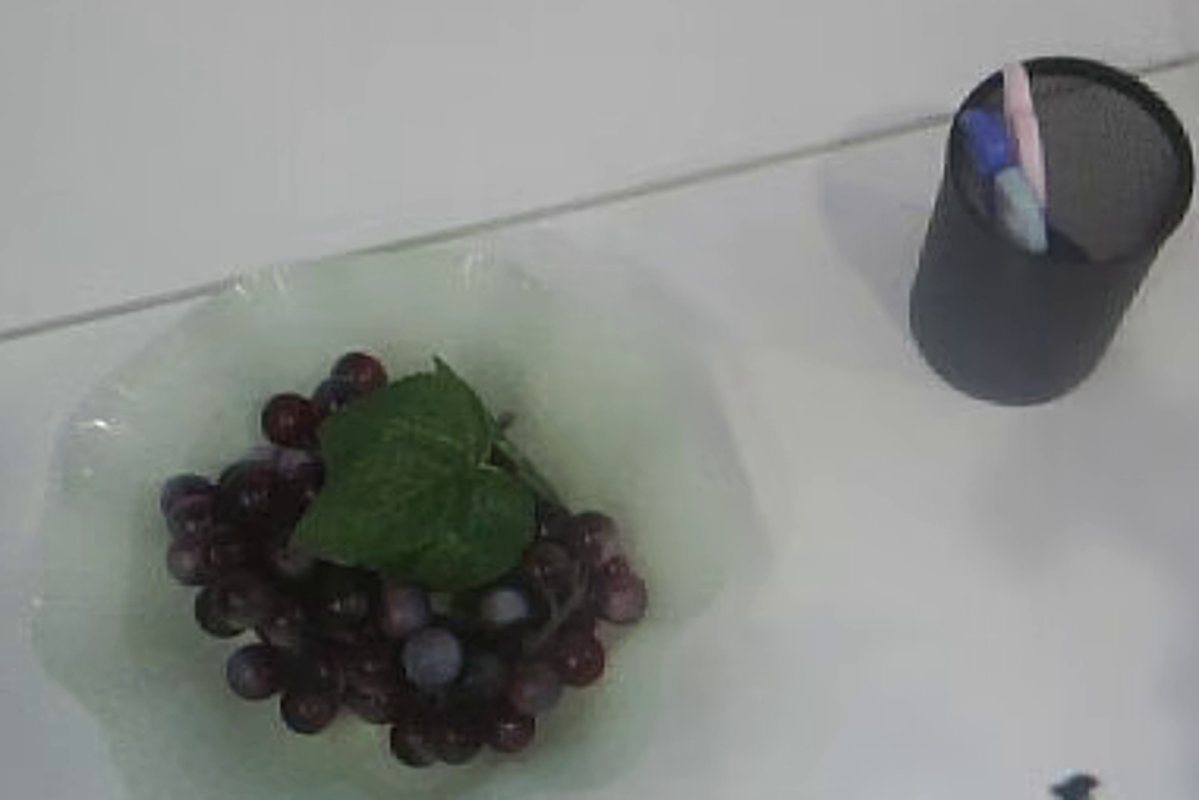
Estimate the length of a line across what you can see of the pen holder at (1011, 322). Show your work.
True size ≈ 12.4 cm
Edges: (1013, 402), (1093, 65)
Apparent size = √((1093 − 1013)² + (402 − 65)²) = 346 px
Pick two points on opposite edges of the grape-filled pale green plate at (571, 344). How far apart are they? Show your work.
True size ≈ 24.1 cm
Edges: (40, 611), (737, 472)
Apparent size = √((737 − 40)² + (611 − 472)²) = 711 px
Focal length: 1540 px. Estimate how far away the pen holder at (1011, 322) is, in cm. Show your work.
Distance from the camera = focal length × true size ÷ apparent size = 1540 × 12.4 ÷ 346 = 55.2 cm
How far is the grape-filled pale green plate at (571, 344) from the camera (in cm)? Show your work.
Distance from the camera = focal length × true size ÷ apparent size = 1540 × 24.1 ÷ 711 = 52.2 cm
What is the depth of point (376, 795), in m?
0.508
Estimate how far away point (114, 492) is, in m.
0.522
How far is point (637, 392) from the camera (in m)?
0.555
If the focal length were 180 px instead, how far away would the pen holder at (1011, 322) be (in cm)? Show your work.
Distance from the camera = focal length × true size ÷ apparent size = 180 × 12.4 ÷ 346 = 6.5 cm
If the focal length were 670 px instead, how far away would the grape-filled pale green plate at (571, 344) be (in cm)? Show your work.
Distance from the camera = focal length × true size ÷ apparent size = 670 × 24.1 ÷ 711 = 22.7 cm
